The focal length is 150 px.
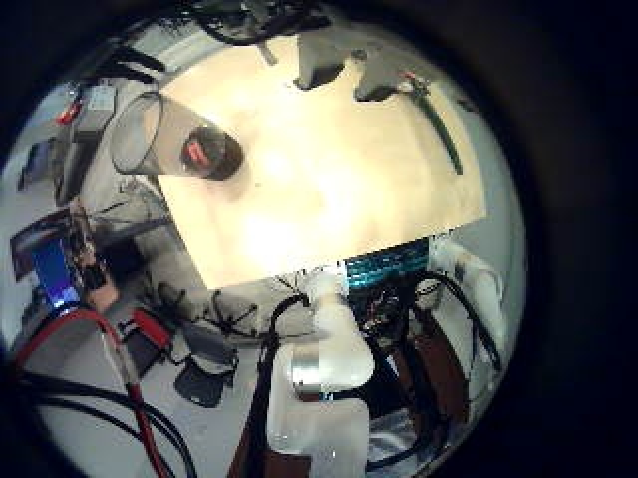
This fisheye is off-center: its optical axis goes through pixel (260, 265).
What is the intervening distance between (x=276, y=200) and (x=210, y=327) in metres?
1.889

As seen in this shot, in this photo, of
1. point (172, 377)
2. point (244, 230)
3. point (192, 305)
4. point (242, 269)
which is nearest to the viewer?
point (244, 230)

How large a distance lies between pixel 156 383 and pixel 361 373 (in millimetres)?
1928

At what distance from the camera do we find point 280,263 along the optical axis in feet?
1.338

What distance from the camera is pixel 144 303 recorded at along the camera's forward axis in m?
1.830

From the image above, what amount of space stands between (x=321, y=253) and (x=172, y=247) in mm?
1459

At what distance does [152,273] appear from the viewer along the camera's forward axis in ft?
5.331

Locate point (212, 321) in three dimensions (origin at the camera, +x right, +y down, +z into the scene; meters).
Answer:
(-0.504, 0.603, 1.480)

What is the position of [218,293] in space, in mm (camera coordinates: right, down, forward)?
(-420, 292, 1458)

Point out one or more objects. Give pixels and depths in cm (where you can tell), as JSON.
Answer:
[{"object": "desk", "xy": [339, 170], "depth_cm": 27.7}, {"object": "bouquet stem", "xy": [439, 126]}, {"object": "vase", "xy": [170, 140], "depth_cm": 12.5}]

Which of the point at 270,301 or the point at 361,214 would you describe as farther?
the point at 270,301

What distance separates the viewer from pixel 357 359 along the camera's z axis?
0.575 ft

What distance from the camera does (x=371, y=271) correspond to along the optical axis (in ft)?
1.316

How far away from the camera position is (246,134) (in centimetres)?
28.4

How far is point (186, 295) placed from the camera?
5.309ft

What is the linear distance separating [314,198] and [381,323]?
66.6 centimetres

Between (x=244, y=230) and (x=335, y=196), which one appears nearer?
(x=335, y=196)

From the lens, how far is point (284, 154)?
0.291m
